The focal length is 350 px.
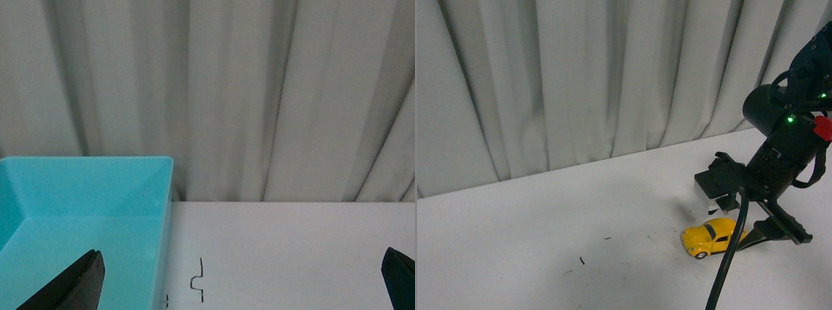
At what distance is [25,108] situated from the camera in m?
0.468

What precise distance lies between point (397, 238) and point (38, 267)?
493 millimetres

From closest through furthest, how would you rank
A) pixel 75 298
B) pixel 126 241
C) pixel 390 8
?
pixel 75 298 < pixel 390 8 < pixel 126 241

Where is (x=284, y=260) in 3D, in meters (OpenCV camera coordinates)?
(0.101, 0.139, 0.448)

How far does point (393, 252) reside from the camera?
96 millimetres

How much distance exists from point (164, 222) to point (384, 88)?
0.343 meters

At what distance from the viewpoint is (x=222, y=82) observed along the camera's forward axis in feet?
1.483

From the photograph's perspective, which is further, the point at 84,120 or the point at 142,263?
the point at 84,120

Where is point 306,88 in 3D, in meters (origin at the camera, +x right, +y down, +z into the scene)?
(0.127, -0.085, 0.454)

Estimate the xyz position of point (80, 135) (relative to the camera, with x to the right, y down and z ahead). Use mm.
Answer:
(-182, -28, 500)

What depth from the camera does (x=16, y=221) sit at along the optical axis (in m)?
0.489

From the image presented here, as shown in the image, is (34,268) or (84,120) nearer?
(34,268)

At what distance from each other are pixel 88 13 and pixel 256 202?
35.9 cm

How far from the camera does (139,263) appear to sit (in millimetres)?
433

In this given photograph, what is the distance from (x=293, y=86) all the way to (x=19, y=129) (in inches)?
15.18

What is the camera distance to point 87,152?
0.520 m

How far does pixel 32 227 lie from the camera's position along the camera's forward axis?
0.490 meters

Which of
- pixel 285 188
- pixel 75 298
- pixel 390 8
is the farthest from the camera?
pixel 285 188

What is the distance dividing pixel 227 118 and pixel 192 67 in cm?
8.6

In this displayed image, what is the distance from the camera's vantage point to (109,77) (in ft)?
1.478

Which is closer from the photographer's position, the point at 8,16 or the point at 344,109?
the point at 8,16

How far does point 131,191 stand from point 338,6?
13.85 inches

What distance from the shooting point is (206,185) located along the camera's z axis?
54.4 cm
